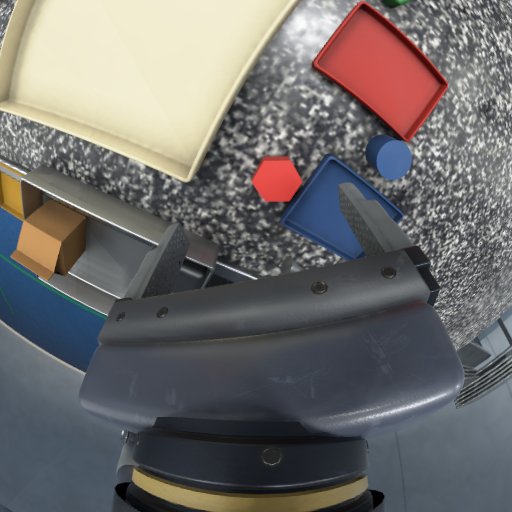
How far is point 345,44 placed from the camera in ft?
0.428

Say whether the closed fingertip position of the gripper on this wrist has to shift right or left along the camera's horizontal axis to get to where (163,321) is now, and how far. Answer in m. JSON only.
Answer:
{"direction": "left", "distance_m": 0.031}

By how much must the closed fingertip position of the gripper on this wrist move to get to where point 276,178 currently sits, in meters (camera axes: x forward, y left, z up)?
(0.053, -0.018, 0.045)

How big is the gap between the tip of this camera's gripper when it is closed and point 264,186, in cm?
7.1

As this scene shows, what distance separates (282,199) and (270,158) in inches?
1.65

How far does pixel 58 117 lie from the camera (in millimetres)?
155

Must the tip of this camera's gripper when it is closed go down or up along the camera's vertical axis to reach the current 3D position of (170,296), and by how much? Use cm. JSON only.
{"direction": "down", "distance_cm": 4.2}

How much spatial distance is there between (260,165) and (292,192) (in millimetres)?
40

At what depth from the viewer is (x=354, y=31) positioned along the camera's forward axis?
12.0 cm

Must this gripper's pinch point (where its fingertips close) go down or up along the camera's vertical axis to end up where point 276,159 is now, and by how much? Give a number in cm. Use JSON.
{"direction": "up", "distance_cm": 6.1}

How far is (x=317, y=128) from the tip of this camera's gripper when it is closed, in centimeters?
11.3

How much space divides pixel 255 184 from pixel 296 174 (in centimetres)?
4.0

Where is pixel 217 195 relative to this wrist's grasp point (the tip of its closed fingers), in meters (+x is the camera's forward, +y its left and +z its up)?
(0.083, 0.042, 0.036)

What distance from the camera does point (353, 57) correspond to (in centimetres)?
13.8

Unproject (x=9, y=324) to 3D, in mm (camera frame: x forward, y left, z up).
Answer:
(2725, 5293, -1471)

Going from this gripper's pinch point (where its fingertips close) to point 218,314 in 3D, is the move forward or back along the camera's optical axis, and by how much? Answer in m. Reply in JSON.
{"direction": "back", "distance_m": 0.090}

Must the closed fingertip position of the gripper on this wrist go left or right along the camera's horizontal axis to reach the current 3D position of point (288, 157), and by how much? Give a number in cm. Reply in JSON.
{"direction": "right", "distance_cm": 2.9}

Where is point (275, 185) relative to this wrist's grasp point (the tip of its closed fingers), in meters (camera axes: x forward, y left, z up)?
(0.058, -0.017, 0.039)

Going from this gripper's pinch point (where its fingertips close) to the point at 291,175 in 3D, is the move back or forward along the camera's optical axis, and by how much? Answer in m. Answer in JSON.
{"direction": "forward", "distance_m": 0.051}

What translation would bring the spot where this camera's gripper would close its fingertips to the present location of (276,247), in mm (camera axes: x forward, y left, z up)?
(124, -23, -18)
